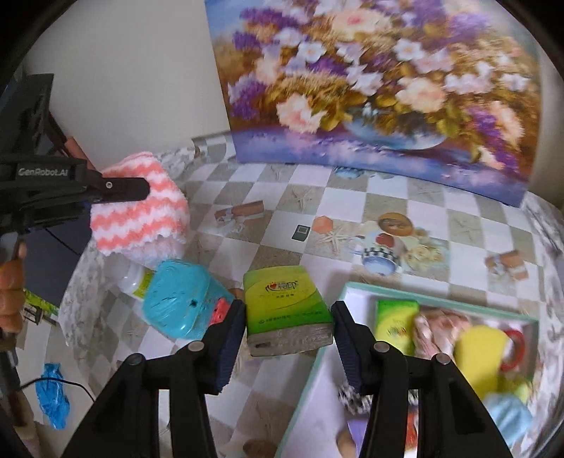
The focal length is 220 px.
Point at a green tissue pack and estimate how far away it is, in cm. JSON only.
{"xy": [286, 310], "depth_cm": 11.2}
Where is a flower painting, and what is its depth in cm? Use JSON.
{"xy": [373, 80], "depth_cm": 22.8}
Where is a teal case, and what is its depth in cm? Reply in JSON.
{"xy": [176, 299], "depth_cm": 19.3}
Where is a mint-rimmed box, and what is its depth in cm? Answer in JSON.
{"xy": [440, 300], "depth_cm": 18.1}
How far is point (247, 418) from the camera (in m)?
0.19
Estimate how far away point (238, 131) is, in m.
0.38
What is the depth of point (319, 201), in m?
0.33
